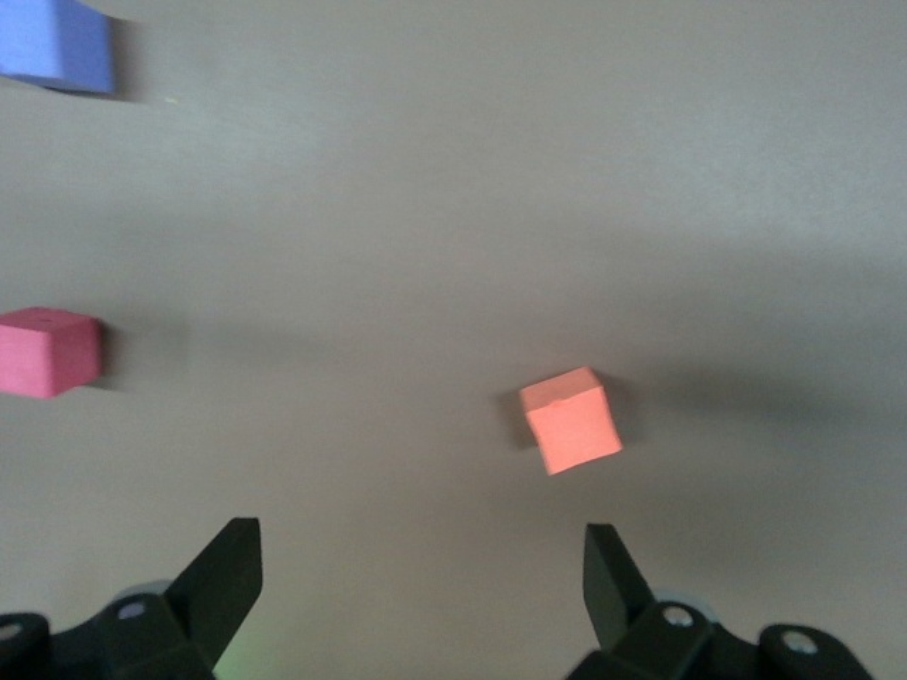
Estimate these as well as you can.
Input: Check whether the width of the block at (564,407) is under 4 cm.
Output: no
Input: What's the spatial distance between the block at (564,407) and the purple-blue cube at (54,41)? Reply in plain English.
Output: I get 45.9 cm.
